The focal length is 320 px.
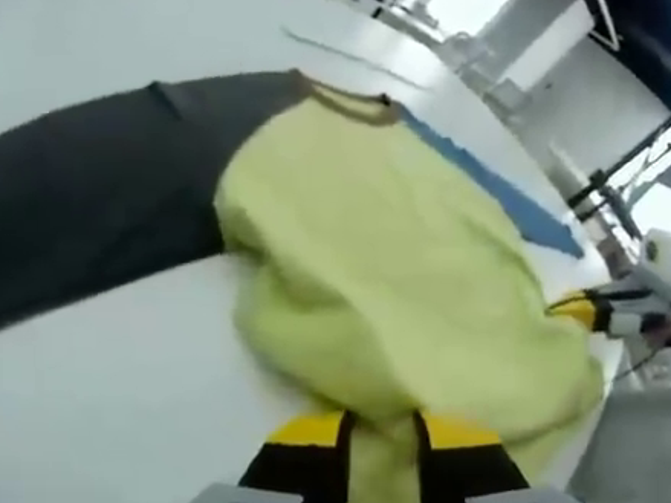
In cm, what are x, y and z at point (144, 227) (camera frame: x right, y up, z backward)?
(-8.7, 1.2, -12.8)

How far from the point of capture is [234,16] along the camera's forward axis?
1.137ft

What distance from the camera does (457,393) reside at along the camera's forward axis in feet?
0.427

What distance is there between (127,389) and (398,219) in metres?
0.188

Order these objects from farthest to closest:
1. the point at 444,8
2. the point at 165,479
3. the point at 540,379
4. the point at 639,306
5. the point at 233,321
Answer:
the point at 444,8 → the point at 639,306 → the point at 540,379 → the point at 233,321 → the point at 165,479

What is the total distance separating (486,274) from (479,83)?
3640mm

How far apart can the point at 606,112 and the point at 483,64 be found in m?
1.909

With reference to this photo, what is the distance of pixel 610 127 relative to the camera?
303.7cm

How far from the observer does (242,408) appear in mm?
106

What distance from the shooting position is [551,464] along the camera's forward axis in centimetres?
15.1

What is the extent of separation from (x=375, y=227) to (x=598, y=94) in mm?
5187

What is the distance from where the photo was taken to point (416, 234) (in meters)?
0.219

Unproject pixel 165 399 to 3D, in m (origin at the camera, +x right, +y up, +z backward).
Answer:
(-0.062, -0.050, -0.094)

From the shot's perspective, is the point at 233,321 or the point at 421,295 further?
the point at 421,295

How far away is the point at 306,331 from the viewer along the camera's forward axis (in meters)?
0.123

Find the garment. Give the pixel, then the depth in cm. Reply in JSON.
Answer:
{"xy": [382, 285], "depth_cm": 17.1}

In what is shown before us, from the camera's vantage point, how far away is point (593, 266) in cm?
51.0

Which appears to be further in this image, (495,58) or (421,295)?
(495,58)
